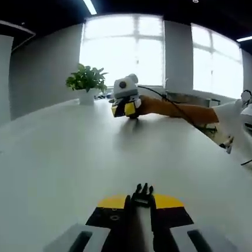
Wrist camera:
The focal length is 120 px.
The distance from the camera to the black buckle at 143,194 comes out to 11.3 centimetres.
The surface at 133,36 and the white table at 49,160 are 273.3 centimetres apart.
The distance from the camera to the potted plant at 85,79 comes out to 94.7 centimetres.
The surface at 133,36 is at a depth of 210.3 centimetres.
The camera sees the surface at 84,101 at a depth of 99.1 centimetres.
The distance of the surface at 121,154 from the potted plant at 85,79 is about 92.3 centimetres.
Checking the surface at 149,185 against the white table at 49,160, the farther from the camera turns out to be the white table at 49,160.
